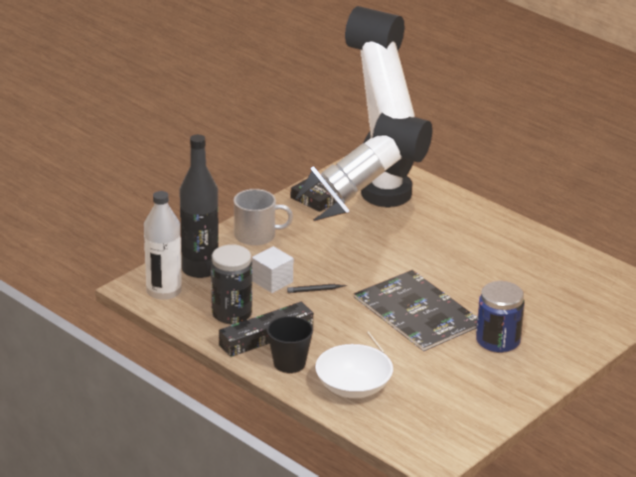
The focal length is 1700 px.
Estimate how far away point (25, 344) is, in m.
2.985
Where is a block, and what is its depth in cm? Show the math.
Pixel: (272, 269)
Edges: (272, 246), (272, 292)
Size in pixels = 292 - 246 = 46 px
True size ≈ 9.5 cm
Depth = focal length · true size / size in pixels = 1700 · 9.5 / 46 = 351.1 cm
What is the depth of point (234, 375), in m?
3.172
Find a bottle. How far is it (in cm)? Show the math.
Pixel: (198, 214)
Edges: (180, 206), (218, 206)
Size in pixels = 218 - 180 = 38 px
True size ≈ 7.4 cm
Depth = focal length · true size / size in pixels = 1700 · 7.4 / 38 = 331.1 cm
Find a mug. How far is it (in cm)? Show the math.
Pixel: (257, 217)
Edges: (235, 217), (292, 215)
Size in pixels = √((292 - 235)² + (217 - 215)²) = 57 px
True size ≈ 12.1 cm
Depth = focal length · true size / size in pixels = 1700 · 12.1 / 57 = 360.9 cm
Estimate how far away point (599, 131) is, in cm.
521.8
